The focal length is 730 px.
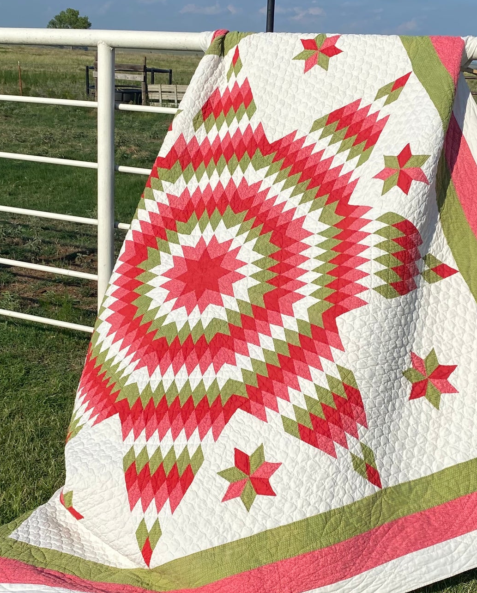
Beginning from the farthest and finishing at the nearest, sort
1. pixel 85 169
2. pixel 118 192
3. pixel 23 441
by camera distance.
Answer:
pixel 85 169 > pixel 118 192 > pixel 23 441

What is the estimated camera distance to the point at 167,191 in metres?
2.06

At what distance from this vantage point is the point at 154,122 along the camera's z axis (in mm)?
13917

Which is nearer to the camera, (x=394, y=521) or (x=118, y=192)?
(x=394, y=521)

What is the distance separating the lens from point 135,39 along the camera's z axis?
231 cm

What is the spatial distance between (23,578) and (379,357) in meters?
0.91

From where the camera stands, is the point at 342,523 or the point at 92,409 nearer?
the point at 342,523

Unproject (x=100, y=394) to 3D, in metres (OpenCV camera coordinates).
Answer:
(-0.36, 0.26, 1.91)

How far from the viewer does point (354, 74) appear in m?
1.88

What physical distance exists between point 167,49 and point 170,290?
79 cm

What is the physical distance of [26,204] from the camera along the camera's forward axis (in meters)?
5.76

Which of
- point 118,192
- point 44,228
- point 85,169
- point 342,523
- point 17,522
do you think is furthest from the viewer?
point 85,169

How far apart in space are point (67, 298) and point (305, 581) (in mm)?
2268

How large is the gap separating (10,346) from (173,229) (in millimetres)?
1226

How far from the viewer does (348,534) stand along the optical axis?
150cm

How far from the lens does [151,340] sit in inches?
74.2

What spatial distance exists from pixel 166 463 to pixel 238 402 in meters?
0.22

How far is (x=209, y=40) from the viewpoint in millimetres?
2087

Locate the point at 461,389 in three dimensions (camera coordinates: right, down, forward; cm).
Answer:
(51, 21, 165)

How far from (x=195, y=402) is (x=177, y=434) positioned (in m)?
0.08

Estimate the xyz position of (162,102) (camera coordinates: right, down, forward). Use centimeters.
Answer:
(-184, -467, 1761)

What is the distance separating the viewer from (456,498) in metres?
1.59
